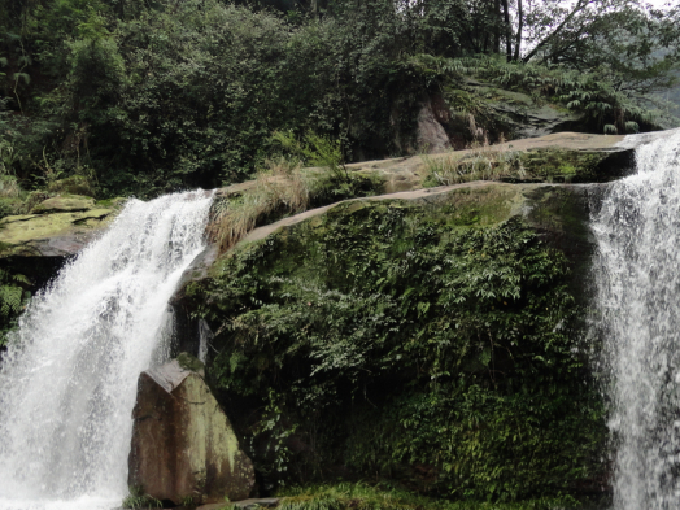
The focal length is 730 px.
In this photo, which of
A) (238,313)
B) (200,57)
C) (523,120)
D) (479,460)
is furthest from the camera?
(200,57)

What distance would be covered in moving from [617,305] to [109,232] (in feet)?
26.1

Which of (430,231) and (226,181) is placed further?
(226,181)

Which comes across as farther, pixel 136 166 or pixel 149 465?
pixel 136 166

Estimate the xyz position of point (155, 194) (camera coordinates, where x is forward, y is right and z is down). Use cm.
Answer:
(1615, -392, -124)

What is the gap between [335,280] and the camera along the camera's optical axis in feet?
27.4

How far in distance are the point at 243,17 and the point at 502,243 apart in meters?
12.9

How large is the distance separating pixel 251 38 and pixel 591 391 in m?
13.4

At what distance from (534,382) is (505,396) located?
12.6 inches

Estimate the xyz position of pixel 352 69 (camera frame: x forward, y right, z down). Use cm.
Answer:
(1680, 31, -406)

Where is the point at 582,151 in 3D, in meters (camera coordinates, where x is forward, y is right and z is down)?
(9.57, 3.18, -1.34)

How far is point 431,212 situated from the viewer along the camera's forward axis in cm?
833

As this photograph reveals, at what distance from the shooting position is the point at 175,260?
11.1 meters

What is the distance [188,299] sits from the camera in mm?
9072

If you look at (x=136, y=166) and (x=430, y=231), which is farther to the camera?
(x=136, y=166)

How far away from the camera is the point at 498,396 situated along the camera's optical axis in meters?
7.16

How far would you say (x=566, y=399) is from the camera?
7.03m

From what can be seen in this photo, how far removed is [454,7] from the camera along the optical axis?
56.5ft

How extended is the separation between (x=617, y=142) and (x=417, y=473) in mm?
5521

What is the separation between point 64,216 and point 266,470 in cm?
656

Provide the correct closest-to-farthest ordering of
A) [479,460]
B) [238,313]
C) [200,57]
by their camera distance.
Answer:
[479,460]
[238,313]
[200,57]

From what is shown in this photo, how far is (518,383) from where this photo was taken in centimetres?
716

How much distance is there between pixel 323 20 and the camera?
1886 cm
